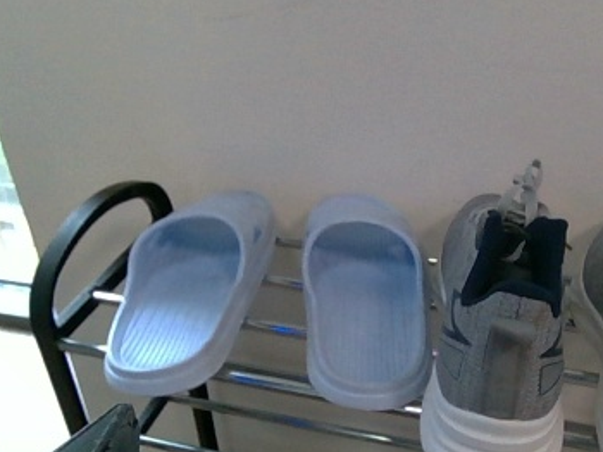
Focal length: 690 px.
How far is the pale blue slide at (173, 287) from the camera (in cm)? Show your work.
Real size ≈ 9.2 cm
Edges: (128, 276), (248, 307)
Size in pixels = √((248 - 128)² + (307 - 276)²) = 124 px
Depth = focal length × real size / size in pixels = 690 × 9.2 / 124 = 51.2 cm
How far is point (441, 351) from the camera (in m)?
0.398
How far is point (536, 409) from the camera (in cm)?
38.6
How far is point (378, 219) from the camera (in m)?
0.558
